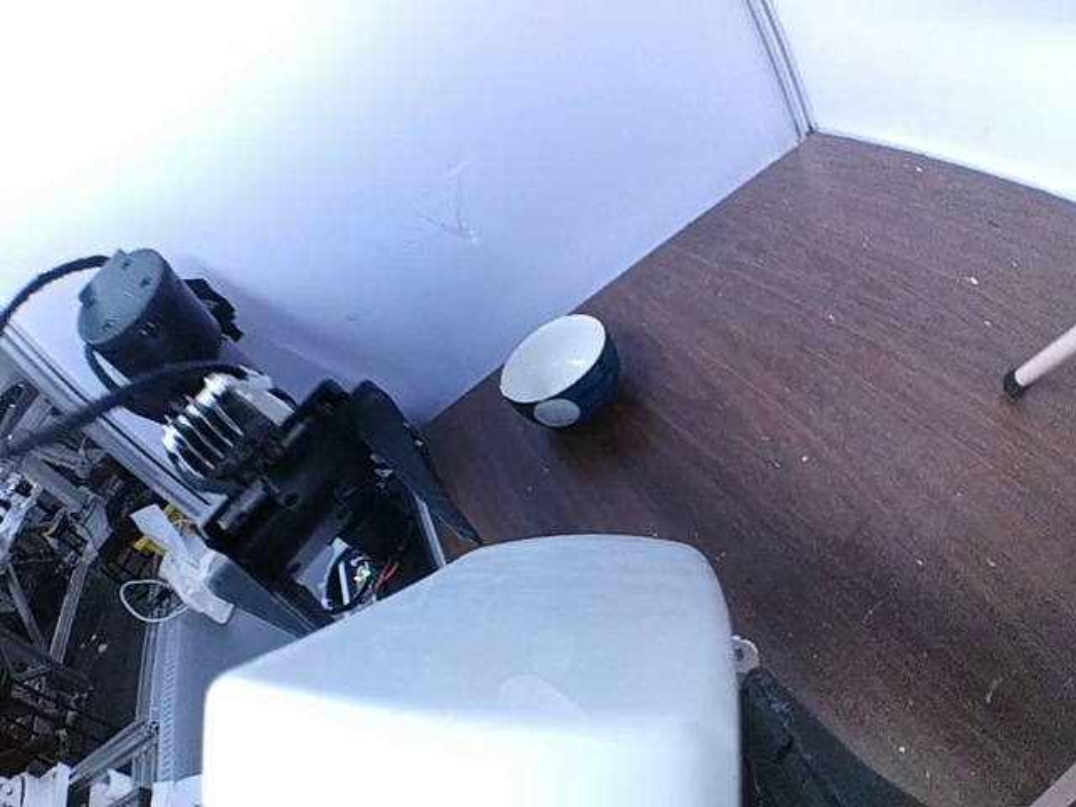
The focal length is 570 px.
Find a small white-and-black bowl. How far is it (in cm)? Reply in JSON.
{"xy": [562, 374], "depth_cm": 51.0}
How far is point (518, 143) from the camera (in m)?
0.63
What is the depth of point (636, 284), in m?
0.66
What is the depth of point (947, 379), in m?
0.36
